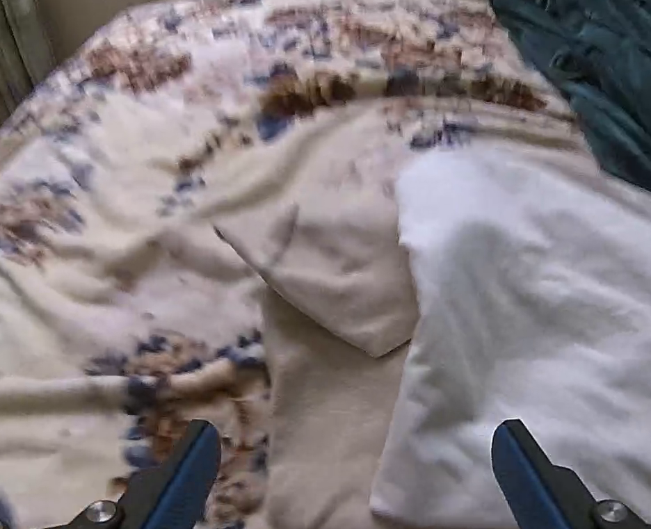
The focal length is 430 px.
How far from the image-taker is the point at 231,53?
780mm

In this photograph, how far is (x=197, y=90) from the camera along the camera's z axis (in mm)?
690

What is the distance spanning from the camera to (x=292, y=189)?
51.9 cm

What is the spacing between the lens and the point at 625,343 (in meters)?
0.191

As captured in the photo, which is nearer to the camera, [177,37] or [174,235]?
[174,235]

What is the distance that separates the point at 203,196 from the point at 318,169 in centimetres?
14.8

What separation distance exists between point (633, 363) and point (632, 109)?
1.796 feet

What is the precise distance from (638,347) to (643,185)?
0.411m

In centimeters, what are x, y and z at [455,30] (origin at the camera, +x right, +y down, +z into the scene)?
(28.3, -54.4, 85.1)

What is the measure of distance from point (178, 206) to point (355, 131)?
0.268m

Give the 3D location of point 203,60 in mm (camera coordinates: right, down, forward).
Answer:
(-248, -413, 771)

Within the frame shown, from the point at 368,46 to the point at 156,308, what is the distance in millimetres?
667

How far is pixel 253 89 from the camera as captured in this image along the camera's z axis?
68.0 cm

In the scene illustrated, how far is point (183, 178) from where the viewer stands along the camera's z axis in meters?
0.533

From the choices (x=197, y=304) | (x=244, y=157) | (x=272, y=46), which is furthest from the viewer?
(x=272, y=46)

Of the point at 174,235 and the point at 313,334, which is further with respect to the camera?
the point at 174,235

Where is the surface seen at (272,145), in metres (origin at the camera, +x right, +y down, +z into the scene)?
(-0.074, -0.163, 0.571)

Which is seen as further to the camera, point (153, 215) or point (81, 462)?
point (153, 215)

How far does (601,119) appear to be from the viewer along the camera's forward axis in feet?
1.809

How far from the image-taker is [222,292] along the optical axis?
15.34 inches

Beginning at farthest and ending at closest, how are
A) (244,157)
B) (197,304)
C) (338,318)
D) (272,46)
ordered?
1. (272,46)
2. (244,157)
3. (197,304)
4. (338,318)

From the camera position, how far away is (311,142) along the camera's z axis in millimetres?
579

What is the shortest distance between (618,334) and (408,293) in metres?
0.127
